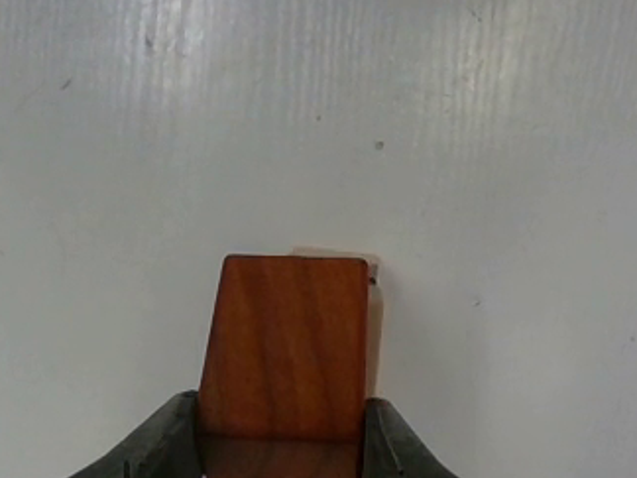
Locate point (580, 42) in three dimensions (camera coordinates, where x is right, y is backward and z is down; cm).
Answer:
(8.7, -26.3, -6.4)

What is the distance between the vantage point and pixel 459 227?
27.0 cm

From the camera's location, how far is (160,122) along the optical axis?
0.904ft

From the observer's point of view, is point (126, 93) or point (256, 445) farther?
point (126, 93)

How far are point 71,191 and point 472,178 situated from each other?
142 millimetres

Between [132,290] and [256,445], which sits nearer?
[256,445]

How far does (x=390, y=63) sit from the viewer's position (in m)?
0.27

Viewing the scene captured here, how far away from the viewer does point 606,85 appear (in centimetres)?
26.3

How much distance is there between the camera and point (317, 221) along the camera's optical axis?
0.27m

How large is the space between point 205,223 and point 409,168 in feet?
0.24

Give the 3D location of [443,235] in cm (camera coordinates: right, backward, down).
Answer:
(4.3, -27.1, -0.1)

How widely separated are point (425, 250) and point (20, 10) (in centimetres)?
16.5

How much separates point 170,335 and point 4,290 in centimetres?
6.4

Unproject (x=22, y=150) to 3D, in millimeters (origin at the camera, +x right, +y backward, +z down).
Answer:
(-107, -280, -31)

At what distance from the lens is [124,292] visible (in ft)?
0.92

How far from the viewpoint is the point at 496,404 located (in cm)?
27.3

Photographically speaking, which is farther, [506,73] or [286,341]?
[506,73]

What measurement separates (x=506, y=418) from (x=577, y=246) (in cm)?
6.5

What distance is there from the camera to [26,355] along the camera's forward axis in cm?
28.5

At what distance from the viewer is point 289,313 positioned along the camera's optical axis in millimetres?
146

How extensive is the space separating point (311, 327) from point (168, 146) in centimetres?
15.0
